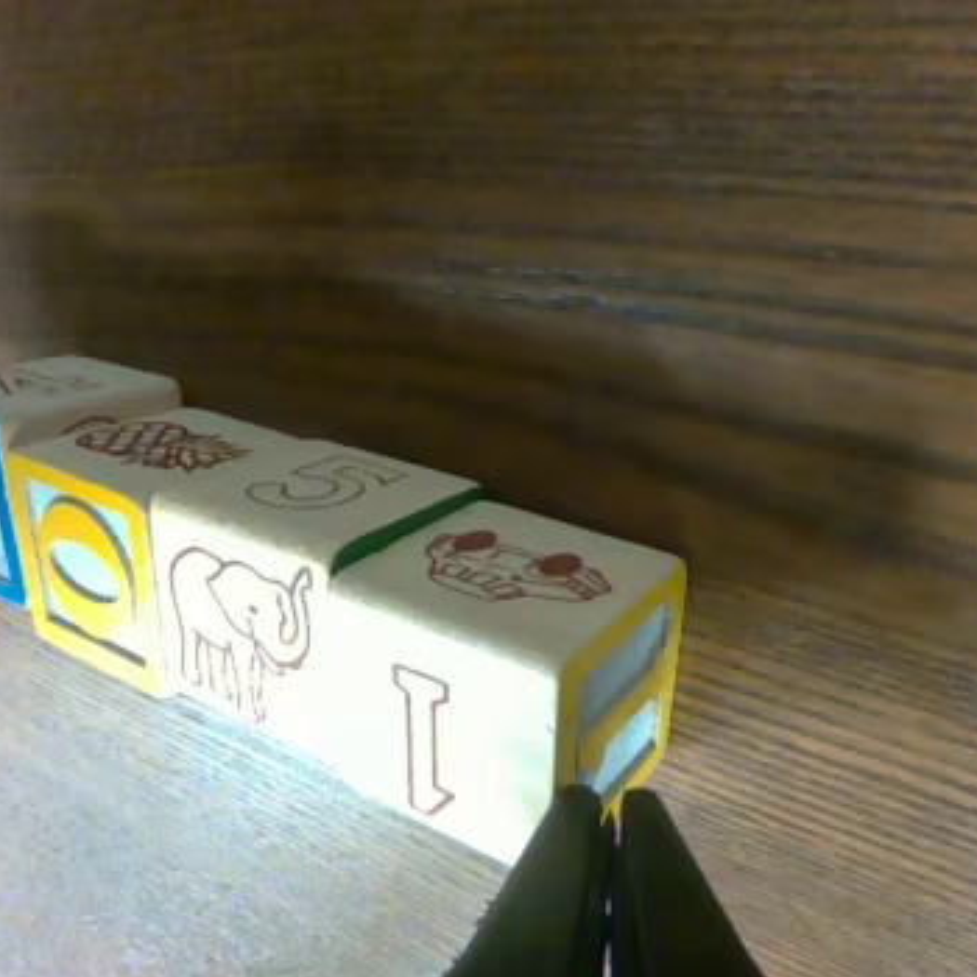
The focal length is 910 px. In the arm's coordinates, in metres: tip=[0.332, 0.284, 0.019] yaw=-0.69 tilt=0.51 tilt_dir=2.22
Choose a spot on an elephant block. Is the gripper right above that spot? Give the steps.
Elephant block: at (255, 534)
Going straight down, the gripper lands at: (694, 722)
Error right in the picture ≈ -0.047 m
Error up in the picture ≈ 0.025 m
Picture right, in the arm's axes = (cos(yaw), sin(yaw)) = (cos(-0.69), sin(-0.69)) = (0.771, -0.637)
Picture up, in the arm's axes = (-sin(yaw), cos(yaw)) = (0.637, 0.771)
Move = error right × picture right + error up × picture up = -0.047 × (0.771, -0.637) + 0.025 × (0.637, 0.771) = (-0.020, 0.049) m
Target = tip + move = (0.332, 0.284) + (-0.020, 0.049) = (0.312, 0.333) m
Length of the move = √((-0.020)² + 0.049²) = 0.053 m
Lined up (within 0.02 m)? 0.053 ≥ 0.02, so no
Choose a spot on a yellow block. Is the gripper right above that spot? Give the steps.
Yellow block: at (82, 520)
Going straight down, the gripper lands at: (694, 722)
Error right in the picture ≈ -0.077 m
Error up in the picture ≈ 0.022 m
Picture right, in the arm's axes = (cos(yaw), sin(yaw)) = (cos(-0.69), sin(-0.69)) = (0.771, -0.637)
Picture up, in the arm's axes = (-sin(yaw), cos(yaw)) = (0.637, 0.771)
Move = error right × picture right + error up × picture up = -0.077 × (0.771, -0.637) + 0.022 × (0.637, 0.771) = (-0.045, 0.066) m
Target = tip + move = (0.332, 0.284) + (-0.045, 0.066) = (0.287, 0.350) m
Length of the move = √((-0.045)² + 0.066²) = 0.080 m
Lined up (within 0.02 m)? 0.080 ≥ 0.02, so no
